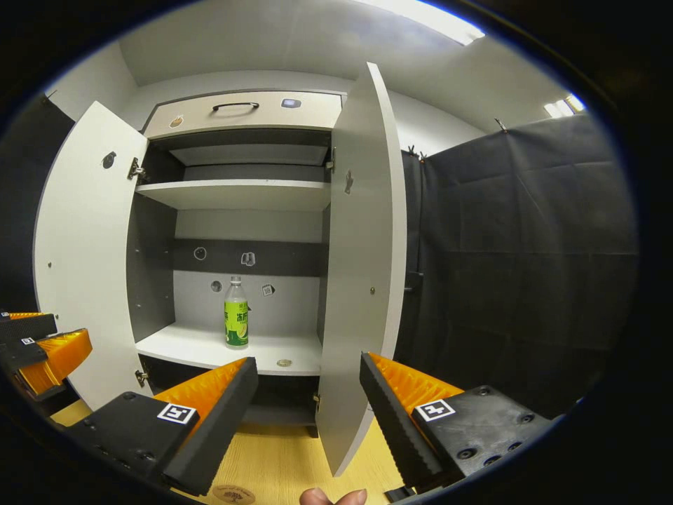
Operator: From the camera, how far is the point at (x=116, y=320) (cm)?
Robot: 26.9
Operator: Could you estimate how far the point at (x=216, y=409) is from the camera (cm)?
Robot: 6.7
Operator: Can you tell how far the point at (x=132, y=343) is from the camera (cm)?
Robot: 31.0
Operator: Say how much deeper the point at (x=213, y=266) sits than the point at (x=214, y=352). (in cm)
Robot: 19.4
